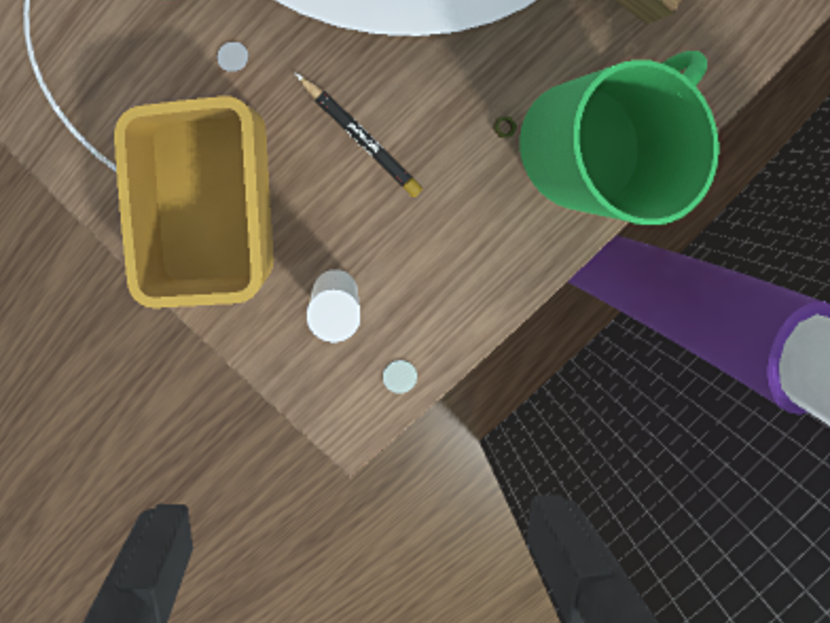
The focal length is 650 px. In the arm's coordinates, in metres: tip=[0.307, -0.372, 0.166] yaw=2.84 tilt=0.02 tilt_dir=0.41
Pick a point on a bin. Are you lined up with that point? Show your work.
Bin: pixel (193, 202)
Going straight down, the gripper lands at: (351, 318)
Offset right in the picture ≈ -0.098 m
Offset up in the picture ≈ 0.062 m
Picture right, in the arm's axes = (cos(yaw), sin(yaw)) = (cos(2.84), sin(2.84)) = (-0.955, 0.297)
Picture up, in the arm's axes = (-sin(yaw), cos(yaw)) = (-0.297, -0.955)
Move = offset right × picture right + offset up × picture up = -0.098 × (-0.955, 0.297) + 0.062 × (-0.297, -0.955) = (0.075, -0.088) m
Goal = tip + move = (0.307, -0.372) + (0.075, -0.088) = (0.382, -0.460) m
Distance to move = √(0.075² + (-0.088)²) = 0.116 m
Lined up (within 0.02 m)? 0.116 ≥ 0.02, so no
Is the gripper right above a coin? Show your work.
Coin: pixel (399, 376)
Going straight down, the gripper lands at: (351, 318)
Offset right in the picture ≈ 0.032 m
Offset up in the picture ≈ -0.056 m
Picture right, in the arm's axes = (cos(yaw), sin(yaw)) = (cos(2.84), sin(2.84)) = (-0.955, 0.297)
Picture up, in the arm's axes = (-sin(yaw), cos(yaw)) = (-0.297, -0.955)
Move = offset right × picture right + offset up × picture up = 0.032 × (-0.955, 0.297) + (-0.056) × (-0.297, -0.955) = (-0.014, 0.063) m
Goal = tip + move = (0.307, -0.372) + (-0.014, 0.063) = (0.293, -0.309) m
Distance to move = √((-0.014)² + 0.063²) = 0.065 m
Lined up (within 0.02 m)? 0.065 ≥ 0.02, so no
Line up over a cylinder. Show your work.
Cylinder: pixel (333, 306)
Going straight down, the gripper lands at: (351, 318)
Offset right in the picture ≈ -0.009 m
Offset up in the picture ≈ 0.007 m
Picture right, in the arm's axes = (cos(yaw), sin(yaw)) = (cos(2.84), sin(2.84)) = (-0.955, 0.297)
Picture up, in the arm's axes = (-sin(yaw), cos(yaw)) = (-0.297, -0.955)
Move = offset right × picture right + offset up × picture up = -0.009 × (-0.955, 0.297) + 0.007 × (-0.297, -0.955) = (0.007, -0.009) m
Goal = tip + move = (0.307, -0.372) + (0.007, -0.009) = (0.314, -0.381) m
Distance to move = √(0.007² + (-0.009)²) = 0.011 m
Lined up already (within 0.02 m)? 0.011 < 0.02, so yes
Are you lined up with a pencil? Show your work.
Pencil: pixel (363, 138)
Going straight down, the gripper lands at: (351, 318)
Offset right in the picture ≈ 0.009 m
Offset up in the picture ≈ 0.098 m
Picture right, in the arm's axes = (cos(yaw), sin(yaw)) = (cos(2.84), sin(2.84)) = (-0.955, 0.297)
Picture up, in the arm's axes = (-sin(yaw), cos(yaw)) = (-0.297, -0.955)
Move = offset right × picture right + offset up × picture up = 0.009 × (-0.955, 0.297) + 0.098 × (-0.297, -0.955) = (-0.038, -0.091) m
Goal = tip + move = (0.307, -0.372) + (-0.038, -0.091) = (0.269, -0.463) m
Distance to move = √((-0.038)² + (-0.091)²) = 0.099 m
Lined up (within 0.02 m)? 0.099 ≥ 0.02, so no
